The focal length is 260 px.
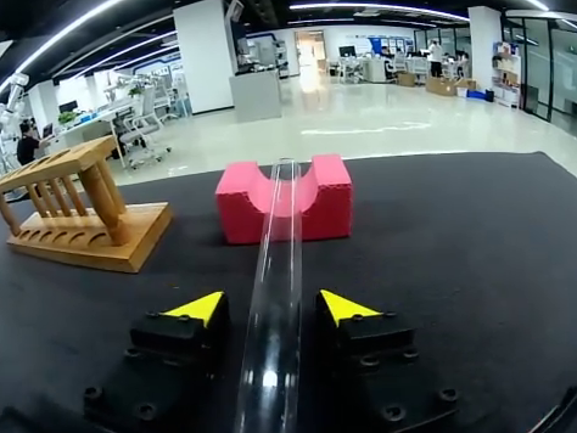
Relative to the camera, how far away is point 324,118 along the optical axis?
332.5cm

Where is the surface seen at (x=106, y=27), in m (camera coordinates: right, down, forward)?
(-3.516, -3.626, 2.990)

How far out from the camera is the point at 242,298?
12.8 cm

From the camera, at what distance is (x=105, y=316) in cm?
11.5

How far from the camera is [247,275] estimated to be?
14.2 cm

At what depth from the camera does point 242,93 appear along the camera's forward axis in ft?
11.06

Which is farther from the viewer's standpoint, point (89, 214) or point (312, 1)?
point (312, 1)

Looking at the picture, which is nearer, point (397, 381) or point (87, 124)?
point (397, 381)

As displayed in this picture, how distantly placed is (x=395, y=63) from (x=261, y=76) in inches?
153.14

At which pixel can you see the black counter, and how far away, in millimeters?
[489, 260], 122 millimeters

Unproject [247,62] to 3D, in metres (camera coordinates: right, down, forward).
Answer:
(-0.829, -3.190, 4.613)

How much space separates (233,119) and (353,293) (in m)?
4.18

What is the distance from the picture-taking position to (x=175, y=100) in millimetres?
4450

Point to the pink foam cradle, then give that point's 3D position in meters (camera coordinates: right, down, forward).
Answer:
(325,204), at (0.021, -0.007, 0.148)

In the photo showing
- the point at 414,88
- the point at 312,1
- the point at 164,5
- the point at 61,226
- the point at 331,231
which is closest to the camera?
the point at 331,231

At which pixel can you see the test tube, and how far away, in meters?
(280, 248), 0.134 meters

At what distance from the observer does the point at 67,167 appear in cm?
10.3

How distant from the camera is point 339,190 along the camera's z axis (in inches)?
5.59

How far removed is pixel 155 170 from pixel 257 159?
1.15m

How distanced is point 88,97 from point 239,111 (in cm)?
431.0
